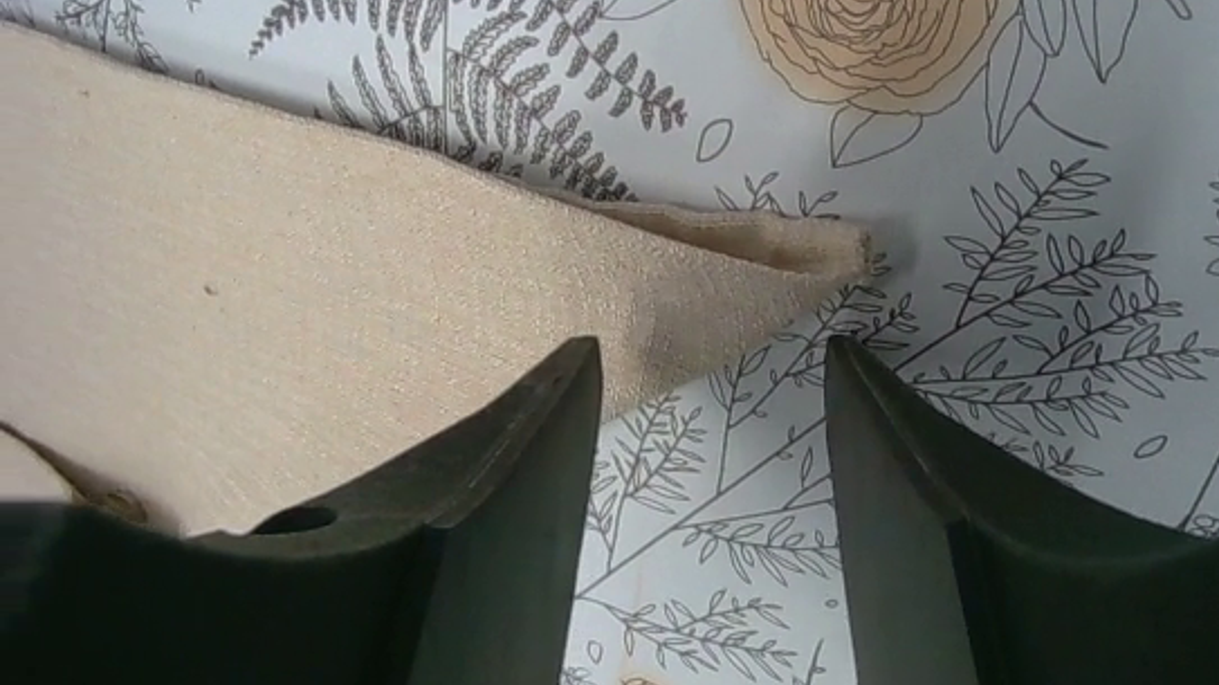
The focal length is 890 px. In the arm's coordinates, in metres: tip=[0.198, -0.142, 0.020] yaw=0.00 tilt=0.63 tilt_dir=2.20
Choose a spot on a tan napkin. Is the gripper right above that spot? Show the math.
Tan napkin: pixel (257, 297)
Where the gripper would land: (731, 336)
Gap right in the image ≈ -0.124 m
Gap up in the image ≈ -0.017 m (as if seen from straight overhead; perspective puts the point's pixel above the landing spot)
Image right, in the arm's axes = (cos(yaw), sin(yaw)) = (cos(0.00), sin(0.00)) = (1.000, 0.000)
Image up, in the arm's axes = (-sin(yaw), cos(yaw)) = (0.000, 1.000)
Move = gap right × image right + gap up × image up = -0.124 × (1.000, 0.000) + (-0.017) × (0.000, 1.000) = (-0.124, -0.017) m
New position = tip + move = (0.198, -0.142) + (-0.124, -0.017) = (0.074, -0.159) m
Length of the move = √((-0.124)² + (-0.017)²) = 0.125 m
Lined up (within 0.02 m)? 0.125 ≥ 0.02, so no
